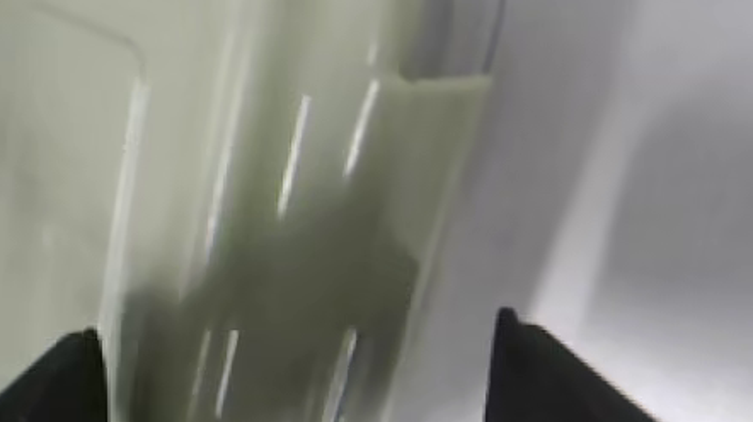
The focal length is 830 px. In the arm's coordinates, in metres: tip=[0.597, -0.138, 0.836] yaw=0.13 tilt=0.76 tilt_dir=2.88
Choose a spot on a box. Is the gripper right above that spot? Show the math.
Box: pixel (184, 165)
Going straight down, the gripper lands at: (472, 298)
Offset right in the picture ≈ -0.011 m
Offset up in the picture ≈ 0.031 m
Picture right, in the arm's axes = (cos(yaw), sin(yaw)) = (cos(0.13), sin(0.13)) = (0.992, 0.130)
Picture up, in the arm's axes = (-sin(yaw), cos(yaw)) = (-0.130, 0.992)
Move = offset right × picture right + offset up × picture up = -0.011 × (0.992, 0.130) + 0.031 × (-0.130, 0.992) = (-0.015, 0.029) m
Goal = tip + move = (0.597, -0.138) + (-0.015, 0.029) = (0.582, -0.109) m
Distance to move = √((-0.015)² + 0.029²) = 0.033 m
Lined up (within 0.02 m)? 0.033 ≥ 0.02, so no
